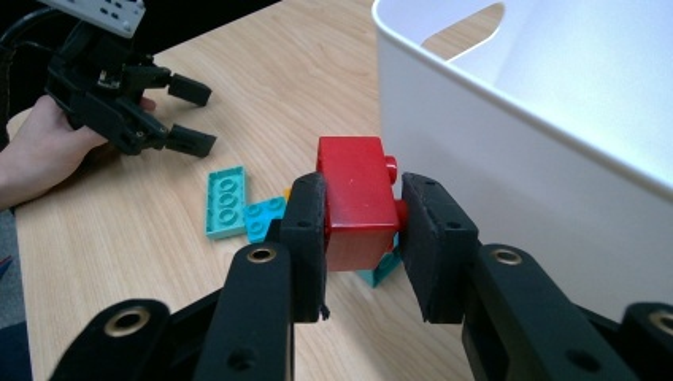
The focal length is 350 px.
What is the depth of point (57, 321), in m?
0.241
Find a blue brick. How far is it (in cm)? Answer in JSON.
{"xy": [226, 199], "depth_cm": 28.5}
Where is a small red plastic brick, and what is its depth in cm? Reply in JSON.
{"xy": [349, 224], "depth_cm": 9.4}
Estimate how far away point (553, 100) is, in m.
0.277
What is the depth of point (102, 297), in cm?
24.9
